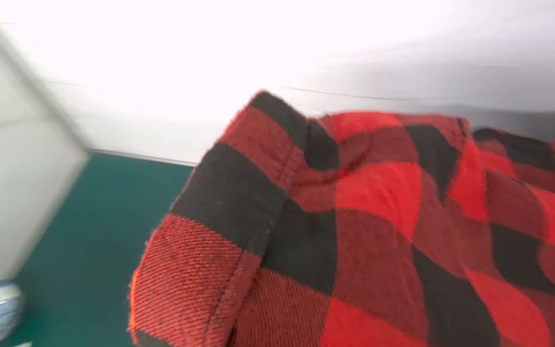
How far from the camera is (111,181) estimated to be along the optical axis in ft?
2.519

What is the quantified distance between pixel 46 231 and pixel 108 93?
352 mm

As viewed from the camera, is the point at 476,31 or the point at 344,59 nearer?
the point at 476,31

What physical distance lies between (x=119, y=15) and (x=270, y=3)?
24.0cm

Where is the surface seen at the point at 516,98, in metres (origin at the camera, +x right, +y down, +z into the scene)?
(0.272, -0.082, 0.472)

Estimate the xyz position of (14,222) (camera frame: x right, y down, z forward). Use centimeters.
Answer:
(-60.1, 10.4, 66.7)

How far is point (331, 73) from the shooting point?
1.640ft

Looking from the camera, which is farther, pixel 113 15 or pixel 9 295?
pixel 9 295

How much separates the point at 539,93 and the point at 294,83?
0.279 metres

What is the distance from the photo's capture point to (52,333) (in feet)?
1.851

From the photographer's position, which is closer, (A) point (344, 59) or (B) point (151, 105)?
(A) point (344, 59)

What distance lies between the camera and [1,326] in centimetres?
55.1

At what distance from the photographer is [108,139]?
76.1 cm

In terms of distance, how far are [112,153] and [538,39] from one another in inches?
31.41

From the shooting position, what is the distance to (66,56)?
57.3 centimetres

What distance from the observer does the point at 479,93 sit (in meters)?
0.476

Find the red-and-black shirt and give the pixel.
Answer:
[396, 265]

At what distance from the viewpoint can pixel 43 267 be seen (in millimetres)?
648
